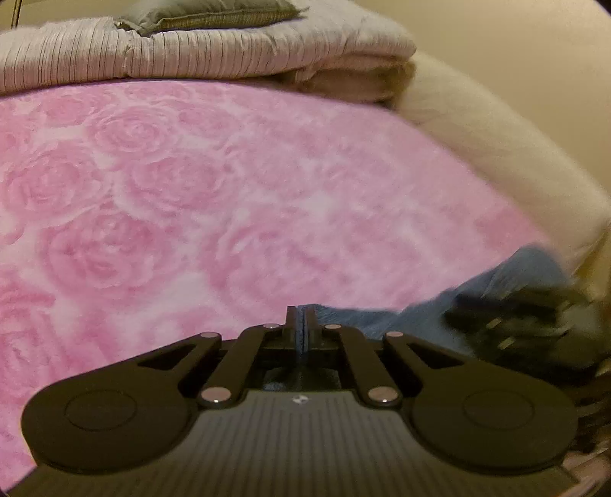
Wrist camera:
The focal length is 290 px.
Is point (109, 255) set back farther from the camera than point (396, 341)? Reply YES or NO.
YES
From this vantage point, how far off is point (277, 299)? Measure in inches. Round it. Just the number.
7
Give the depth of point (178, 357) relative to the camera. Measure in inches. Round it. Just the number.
3
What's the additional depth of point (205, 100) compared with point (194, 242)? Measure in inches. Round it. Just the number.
8
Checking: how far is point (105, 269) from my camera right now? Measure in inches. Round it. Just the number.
6
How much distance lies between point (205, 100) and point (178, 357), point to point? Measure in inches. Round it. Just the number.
17
